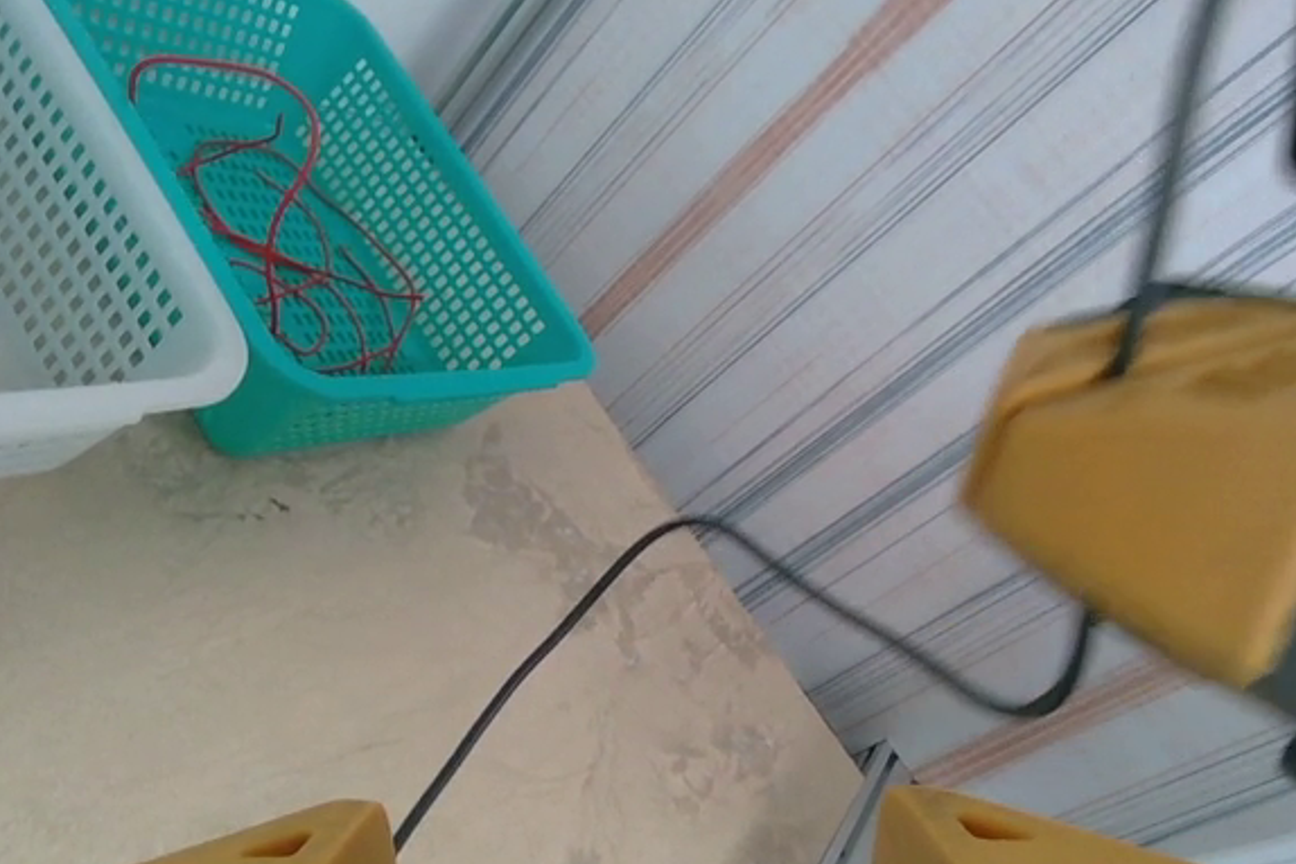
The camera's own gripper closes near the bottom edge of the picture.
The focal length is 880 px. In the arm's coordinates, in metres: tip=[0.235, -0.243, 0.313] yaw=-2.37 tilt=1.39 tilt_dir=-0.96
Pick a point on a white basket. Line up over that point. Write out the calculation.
White basket: at (68, 316)
Where the gripper would land: below the image
Offset right in the image ≈ -0.124 m
Offset up in the image ≈ 0.306 m
Image right, in the arm's axes = (cos(yaw), sin(yaw)) = (cos(-2.37), sin(-2.37)) = (-0.717, -0.697)
Image up, in the arm's axes = (-sin(yaw), cos(yaw)) = (0.697, -0.717)
Move = offset right × image right + offset up × image up = -0.124 × (-0.717, -0.697) + 0.306 × (0.697, -0.717) = (0.302, -0.133) m
Target = tip + move = (0.235, -0.243) + (0.302, -0.133) = (0.537, -0.376) m
Distance to move = √(0.302² + (-0.133)²) = 0.330 m
Lined up already (within 0.02 m)? 0.330 ≥ 0.02, so no
